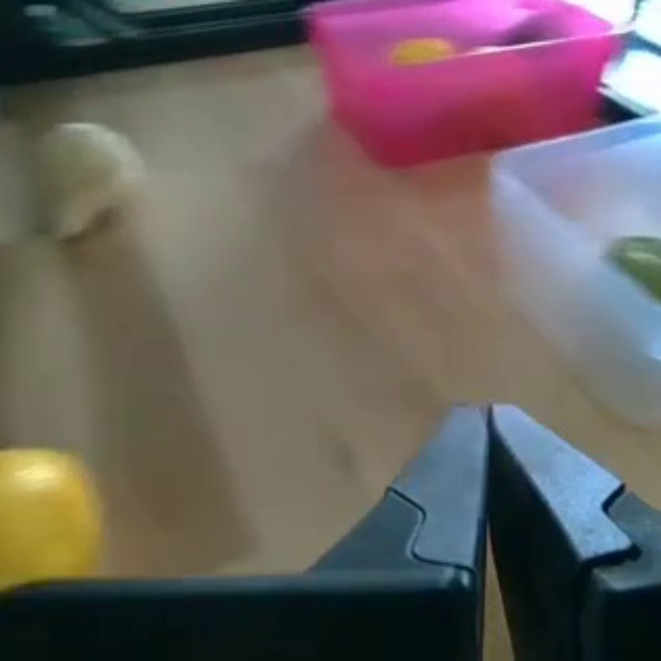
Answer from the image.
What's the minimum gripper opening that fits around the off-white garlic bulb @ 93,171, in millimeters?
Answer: 50 mm.
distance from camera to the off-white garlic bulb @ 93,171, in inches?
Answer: 14.1 in.
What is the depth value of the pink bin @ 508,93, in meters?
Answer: 0.421 m.
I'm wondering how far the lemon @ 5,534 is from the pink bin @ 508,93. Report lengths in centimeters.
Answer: 35.0 cm.
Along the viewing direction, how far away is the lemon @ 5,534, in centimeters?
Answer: 18.0 cm.
